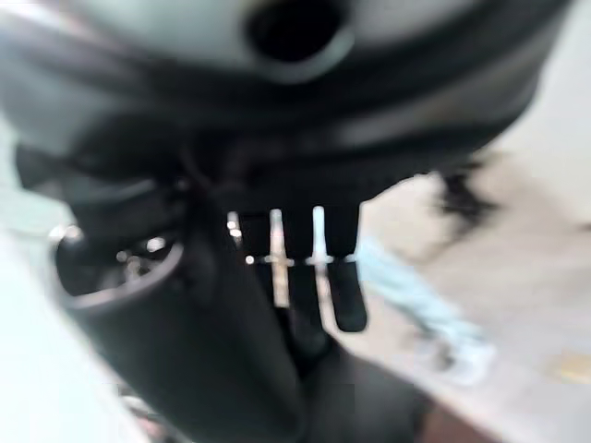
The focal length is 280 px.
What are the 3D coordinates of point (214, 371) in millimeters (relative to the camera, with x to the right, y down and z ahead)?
(-18, 31, 61)

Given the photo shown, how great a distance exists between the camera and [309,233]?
0.121 metres

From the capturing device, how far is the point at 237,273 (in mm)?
64

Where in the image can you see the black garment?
(369, 406)

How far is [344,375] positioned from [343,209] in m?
0.063

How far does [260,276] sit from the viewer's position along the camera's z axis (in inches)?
4.59

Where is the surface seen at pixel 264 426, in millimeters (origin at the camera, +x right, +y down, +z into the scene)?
(-8, 50, 71)

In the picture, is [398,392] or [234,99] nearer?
[234,99]

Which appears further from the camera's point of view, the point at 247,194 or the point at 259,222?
the point at 259,222

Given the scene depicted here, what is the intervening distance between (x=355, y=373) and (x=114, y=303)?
0.093m

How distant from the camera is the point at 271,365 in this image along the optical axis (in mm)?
71

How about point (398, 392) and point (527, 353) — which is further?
point (527, 353)

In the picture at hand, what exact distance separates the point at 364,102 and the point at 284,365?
0.068m

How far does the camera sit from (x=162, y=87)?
44 mm

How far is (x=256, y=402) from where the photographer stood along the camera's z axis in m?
0.068

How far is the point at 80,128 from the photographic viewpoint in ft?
0.152

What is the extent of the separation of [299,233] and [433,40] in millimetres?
85

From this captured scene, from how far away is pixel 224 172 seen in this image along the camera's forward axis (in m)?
0.057
